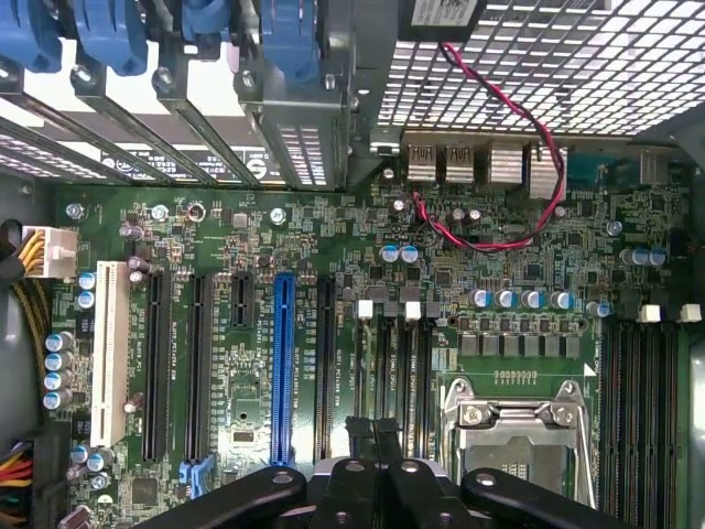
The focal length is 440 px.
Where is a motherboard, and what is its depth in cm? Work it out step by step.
Position in the image: (288, 313)
Edges: (73, 357), (622, 347)
Size in pixels = sqrt((622 - 73)^2 + (357 - 347)^2) = 549 px
True size: about 27.6 cm
Distance from the camera = focal length * true size / size in pixels = 440 * 27.6 / 549 = 22.1 cm
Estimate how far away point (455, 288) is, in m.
0.220
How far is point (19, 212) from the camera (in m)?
0.201
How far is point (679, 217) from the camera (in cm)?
22.5
